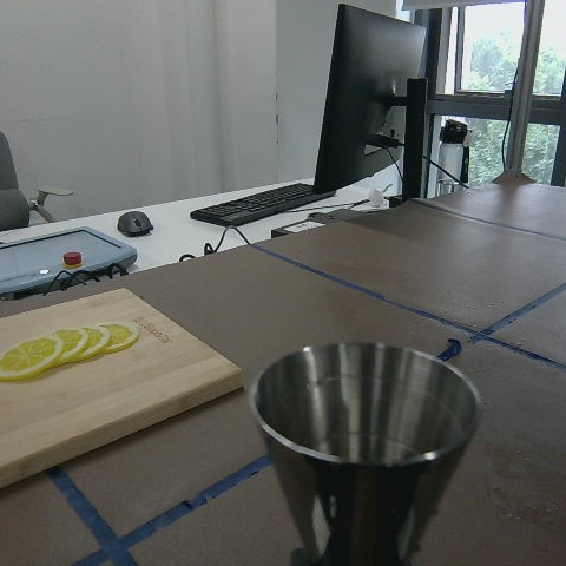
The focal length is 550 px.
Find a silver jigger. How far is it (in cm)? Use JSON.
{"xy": [351, 484], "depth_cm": 18.0}
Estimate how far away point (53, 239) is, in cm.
108.9
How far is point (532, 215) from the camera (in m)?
1.031
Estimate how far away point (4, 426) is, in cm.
39.1
